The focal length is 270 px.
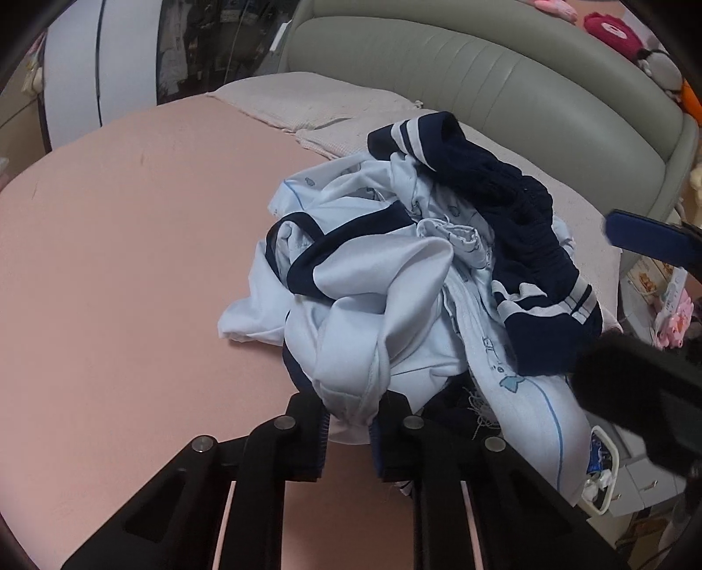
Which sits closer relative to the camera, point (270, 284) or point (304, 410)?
point (304, 410)

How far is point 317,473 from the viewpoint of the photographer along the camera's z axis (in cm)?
6.8

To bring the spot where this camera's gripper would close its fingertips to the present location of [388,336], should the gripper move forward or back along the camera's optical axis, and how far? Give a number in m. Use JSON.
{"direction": "back", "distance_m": 0.024}

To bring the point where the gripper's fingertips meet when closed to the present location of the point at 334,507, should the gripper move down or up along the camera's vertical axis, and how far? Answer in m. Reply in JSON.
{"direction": "down", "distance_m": 0.112}

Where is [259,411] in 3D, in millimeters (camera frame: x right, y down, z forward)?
(-66, 87, 185)

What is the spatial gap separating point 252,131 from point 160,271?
1.411 feet

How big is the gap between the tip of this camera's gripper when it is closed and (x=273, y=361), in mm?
103

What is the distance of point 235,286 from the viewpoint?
250 millimetres

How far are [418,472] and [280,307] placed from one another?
0.122m

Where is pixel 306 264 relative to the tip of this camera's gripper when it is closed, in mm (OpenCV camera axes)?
(-21, -52, 10)

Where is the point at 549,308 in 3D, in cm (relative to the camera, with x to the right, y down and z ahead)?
(13.1, 0.7, 14.0)

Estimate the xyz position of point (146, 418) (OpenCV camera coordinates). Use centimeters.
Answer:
(-16.0, 9.7, 15.6)

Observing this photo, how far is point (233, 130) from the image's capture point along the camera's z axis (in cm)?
49.6

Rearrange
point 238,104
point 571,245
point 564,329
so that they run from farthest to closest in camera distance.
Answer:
point 238,104 > point 571,245 > point 564,329

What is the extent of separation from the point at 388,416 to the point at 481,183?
0.171 m

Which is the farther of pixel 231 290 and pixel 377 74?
pixel 377 74

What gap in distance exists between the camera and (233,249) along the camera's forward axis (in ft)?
0.915

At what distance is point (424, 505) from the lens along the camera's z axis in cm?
4.7

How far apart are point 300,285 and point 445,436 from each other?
0.327 ft

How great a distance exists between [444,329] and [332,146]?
42.7 cm

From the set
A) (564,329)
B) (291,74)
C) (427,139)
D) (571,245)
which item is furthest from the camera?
(291,74)

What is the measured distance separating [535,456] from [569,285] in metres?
0.118

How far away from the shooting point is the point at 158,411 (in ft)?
0.534

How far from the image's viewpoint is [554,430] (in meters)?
0.098

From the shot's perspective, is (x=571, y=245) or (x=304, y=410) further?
(x=571, y=245)

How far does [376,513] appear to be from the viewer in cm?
14.8

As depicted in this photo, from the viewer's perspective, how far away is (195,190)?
0.336 meters
